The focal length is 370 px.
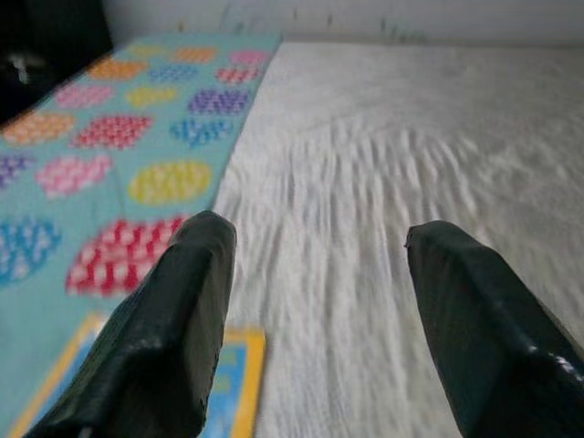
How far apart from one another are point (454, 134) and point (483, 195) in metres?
0.204

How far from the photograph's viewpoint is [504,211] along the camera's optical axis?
529 mm

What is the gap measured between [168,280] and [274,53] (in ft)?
3.881

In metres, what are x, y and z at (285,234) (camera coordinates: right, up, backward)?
(-0.008, -0.023, -0.491)

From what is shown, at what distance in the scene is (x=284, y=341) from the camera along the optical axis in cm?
36.6

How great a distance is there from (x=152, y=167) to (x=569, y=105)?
0.898 metres

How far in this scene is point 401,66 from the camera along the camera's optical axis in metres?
1.052

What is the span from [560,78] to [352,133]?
0.665 metres

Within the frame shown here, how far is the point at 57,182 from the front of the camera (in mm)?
586

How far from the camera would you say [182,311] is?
0.060 metres

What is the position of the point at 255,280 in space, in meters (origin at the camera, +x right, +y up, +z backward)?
(-0.040, -0.074, -0.428)

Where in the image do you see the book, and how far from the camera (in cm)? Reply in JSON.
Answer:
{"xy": [228, 382], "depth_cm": 32.7}

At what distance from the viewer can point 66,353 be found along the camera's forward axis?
1.134 feet

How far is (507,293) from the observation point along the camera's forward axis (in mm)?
65

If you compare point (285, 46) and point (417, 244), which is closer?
point (417, 244)

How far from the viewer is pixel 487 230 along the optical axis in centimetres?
49.6

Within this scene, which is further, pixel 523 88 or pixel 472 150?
pixel 523 88

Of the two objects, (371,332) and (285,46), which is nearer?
(371,332)
